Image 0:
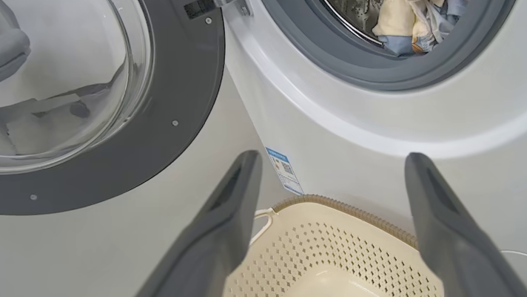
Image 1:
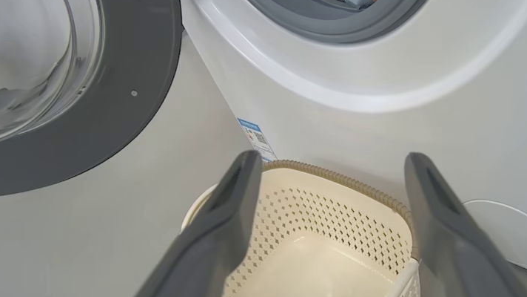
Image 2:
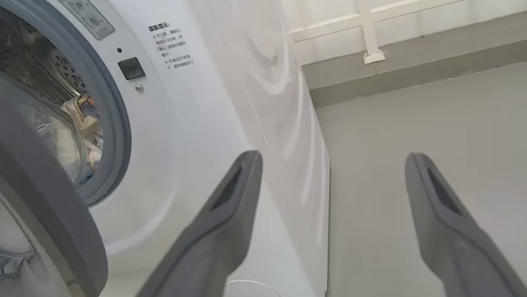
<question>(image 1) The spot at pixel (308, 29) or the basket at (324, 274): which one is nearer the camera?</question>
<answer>The spot at pixel (308, 29), by the look of it.</answer>
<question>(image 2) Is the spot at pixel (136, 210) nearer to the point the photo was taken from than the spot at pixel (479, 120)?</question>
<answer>yes</answer>
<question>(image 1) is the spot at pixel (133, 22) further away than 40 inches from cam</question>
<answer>no</answer>
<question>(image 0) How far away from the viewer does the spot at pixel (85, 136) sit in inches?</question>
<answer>19.0 inches.</answer>
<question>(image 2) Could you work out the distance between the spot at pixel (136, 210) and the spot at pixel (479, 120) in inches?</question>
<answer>Close to 29.3 inches.</answer>
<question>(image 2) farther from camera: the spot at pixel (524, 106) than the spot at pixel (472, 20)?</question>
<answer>no</answer>
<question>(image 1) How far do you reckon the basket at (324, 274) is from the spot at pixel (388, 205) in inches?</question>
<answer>Straight line: 7.1 inches.</answer>
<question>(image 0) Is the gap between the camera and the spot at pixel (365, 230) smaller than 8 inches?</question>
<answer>no</answer>
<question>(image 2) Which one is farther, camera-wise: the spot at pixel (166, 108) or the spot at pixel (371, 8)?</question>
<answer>Probably the spot at pixel (371, 8).</answer>
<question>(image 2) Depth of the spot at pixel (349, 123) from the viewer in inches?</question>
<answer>That's 38.8 inches.</answer>
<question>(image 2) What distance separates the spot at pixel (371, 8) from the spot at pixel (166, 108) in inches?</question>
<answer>About 34.1 inches, straight-line.</answer>
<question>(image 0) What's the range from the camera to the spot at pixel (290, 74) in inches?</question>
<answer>19.6 inches.</answer>
